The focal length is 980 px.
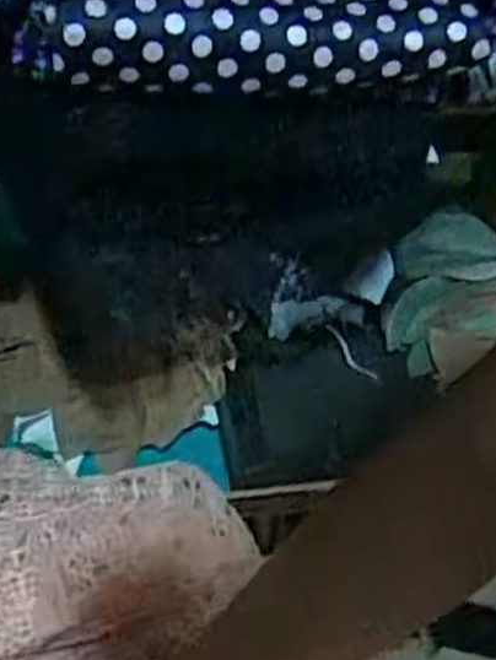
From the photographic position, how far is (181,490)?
1.809 feet

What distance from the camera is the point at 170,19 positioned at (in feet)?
1.58

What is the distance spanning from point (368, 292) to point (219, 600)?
1.170 feet

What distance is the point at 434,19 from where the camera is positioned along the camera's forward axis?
0.52m

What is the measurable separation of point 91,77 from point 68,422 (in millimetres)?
322

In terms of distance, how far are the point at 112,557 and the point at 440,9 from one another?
33.2 centimetres

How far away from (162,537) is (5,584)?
8.8cm

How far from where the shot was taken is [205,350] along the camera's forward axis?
2.502ft

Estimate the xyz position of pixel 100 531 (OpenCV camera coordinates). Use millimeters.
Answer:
(-75, 102, 486)

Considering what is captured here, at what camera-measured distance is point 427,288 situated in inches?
31.14

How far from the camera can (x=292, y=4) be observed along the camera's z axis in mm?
510

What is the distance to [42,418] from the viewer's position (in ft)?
2.42

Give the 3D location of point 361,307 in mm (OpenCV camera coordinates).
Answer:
(92, -18, 800)

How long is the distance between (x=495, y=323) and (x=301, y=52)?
14.42 inches

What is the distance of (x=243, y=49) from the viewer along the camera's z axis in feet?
1.62

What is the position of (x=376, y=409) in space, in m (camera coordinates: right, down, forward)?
(0.103, 0.065, 0.787)

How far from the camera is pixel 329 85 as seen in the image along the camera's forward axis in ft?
1.71
